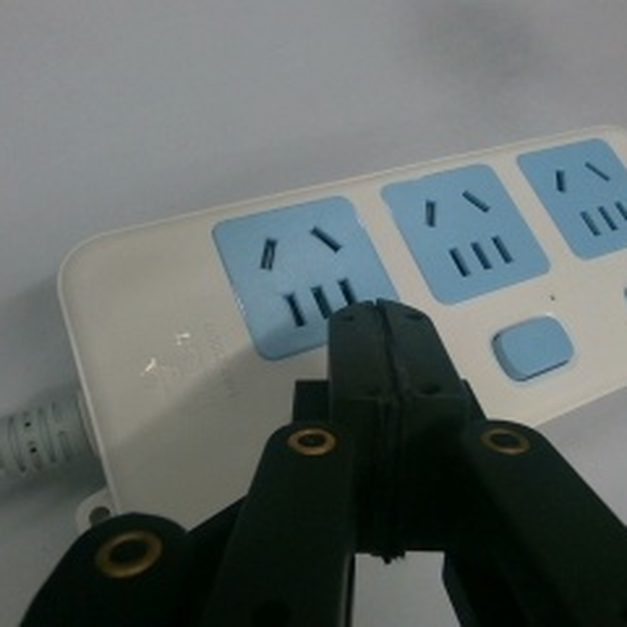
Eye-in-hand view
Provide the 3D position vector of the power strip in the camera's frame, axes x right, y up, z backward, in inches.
(2.2, 0.7, -5.6)

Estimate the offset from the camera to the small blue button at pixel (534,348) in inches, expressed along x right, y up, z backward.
(1.9, -0.3, -5.1)

